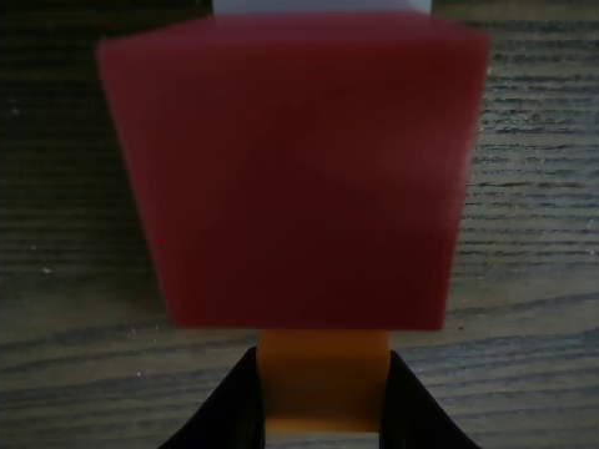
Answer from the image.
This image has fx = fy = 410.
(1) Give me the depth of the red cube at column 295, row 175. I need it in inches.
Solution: From the viewpoint of this photo, the red cube at column 295, row 175 is 1.7 inches away.
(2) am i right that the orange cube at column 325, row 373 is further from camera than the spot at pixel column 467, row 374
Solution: no
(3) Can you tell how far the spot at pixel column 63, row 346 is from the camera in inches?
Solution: The spot at pixel column 63, row 346 appears at a camera distance of 4.7 inches.
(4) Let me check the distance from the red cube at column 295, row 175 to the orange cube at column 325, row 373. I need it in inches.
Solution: The actual distance between the red cube at column 295, row 175 and the orange cube at column 325, row 373 is close to 2.0 inches.
